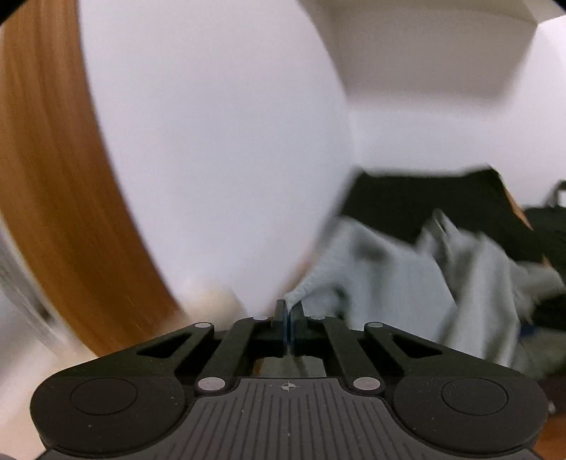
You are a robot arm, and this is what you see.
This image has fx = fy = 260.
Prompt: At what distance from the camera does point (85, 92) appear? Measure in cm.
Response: Around 10.1 cm.

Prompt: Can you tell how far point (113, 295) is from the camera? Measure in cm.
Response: Depth: 13.5 cm.

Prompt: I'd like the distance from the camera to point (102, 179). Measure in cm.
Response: Roughly 12.4 cm from the viewpoint.

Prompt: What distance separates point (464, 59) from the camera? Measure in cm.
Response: Maybe 37.1 cm.

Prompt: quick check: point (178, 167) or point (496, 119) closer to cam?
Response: Point (178, 167) is nearer the lens.

